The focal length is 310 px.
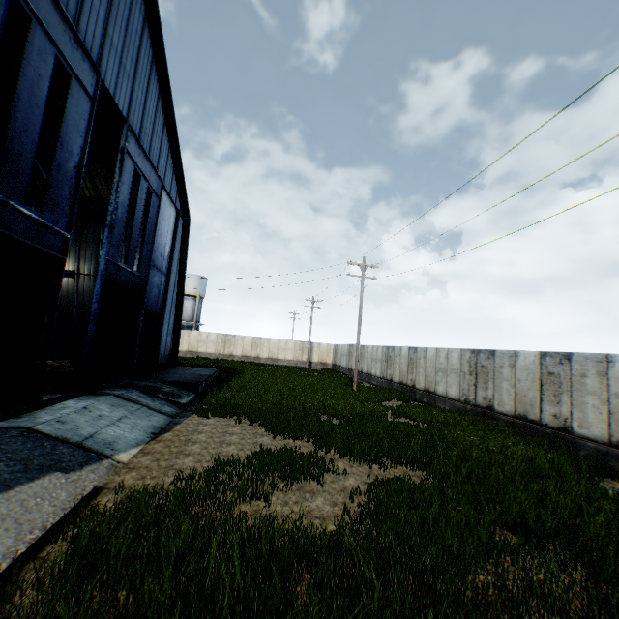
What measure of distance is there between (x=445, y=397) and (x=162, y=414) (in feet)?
49.9

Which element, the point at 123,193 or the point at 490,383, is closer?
the point at 123,193

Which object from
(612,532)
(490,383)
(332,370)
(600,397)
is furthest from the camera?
(332,370)

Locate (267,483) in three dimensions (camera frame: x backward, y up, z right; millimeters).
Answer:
(-6688, -3751, -909)

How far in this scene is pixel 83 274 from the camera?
2186 cm

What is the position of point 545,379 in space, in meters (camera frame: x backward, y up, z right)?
(-12.26, -2.78, 9.33)

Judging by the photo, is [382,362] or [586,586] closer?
[586,586]

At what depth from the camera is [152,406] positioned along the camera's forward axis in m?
11.9

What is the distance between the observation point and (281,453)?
8.45m

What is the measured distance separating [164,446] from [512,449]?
10620mm

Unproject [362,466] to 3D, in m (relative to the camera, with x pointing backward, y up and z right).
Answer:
(-8.49, -4.31, 1.45)

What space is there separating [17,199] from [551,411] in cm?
1802

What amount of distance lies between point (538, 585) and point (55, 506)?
7.27 meters

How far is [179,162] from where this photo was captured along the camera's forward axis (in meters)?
19.1

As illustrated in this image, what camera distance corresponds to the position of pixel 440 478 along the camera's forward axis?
763 centimetres

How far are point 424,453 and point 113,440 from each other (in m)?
8.38

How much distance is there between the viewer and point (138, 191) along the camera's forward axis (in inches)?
547

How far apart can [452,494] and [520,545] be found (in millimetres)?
1486

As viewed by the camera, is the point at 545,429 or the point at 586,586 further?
the point at 545,429

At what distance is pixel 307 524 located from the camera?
505 cm

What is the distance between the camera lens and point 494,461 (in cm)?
888

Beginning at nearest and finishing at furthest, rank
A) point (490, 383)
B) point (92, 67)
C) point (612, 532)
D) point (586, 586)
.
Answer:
point (586, 586) < point (612, 532) < point (92, 67) < point (490, 383)

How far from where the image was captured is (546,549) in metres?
5.10
